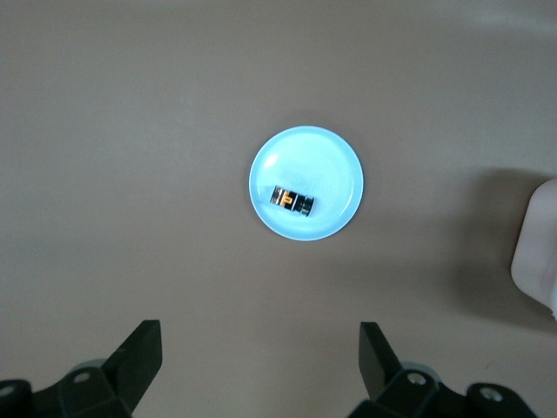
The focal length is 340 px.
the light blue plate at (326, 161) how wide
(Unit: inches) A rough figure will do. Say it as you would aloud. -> Seven inches.
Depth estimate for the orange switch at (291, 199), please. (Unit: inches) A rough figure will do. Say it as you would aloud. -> Twenty-one inches.
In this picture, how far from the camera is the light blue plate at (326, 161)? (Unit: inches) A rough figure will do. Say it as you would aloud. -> Twenty-two inches.
